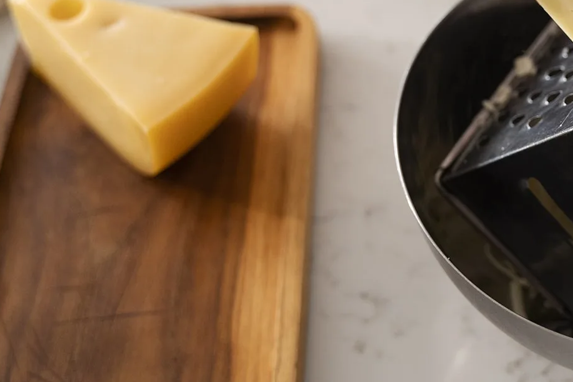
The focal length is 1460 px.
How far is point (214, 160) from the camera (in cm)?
61.0
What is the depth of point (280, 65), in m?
0.649
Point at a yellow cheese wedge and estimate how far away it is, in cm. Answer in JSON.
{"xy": [135, 69], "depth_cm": 59.3}
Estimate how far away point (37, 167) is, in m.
0.605
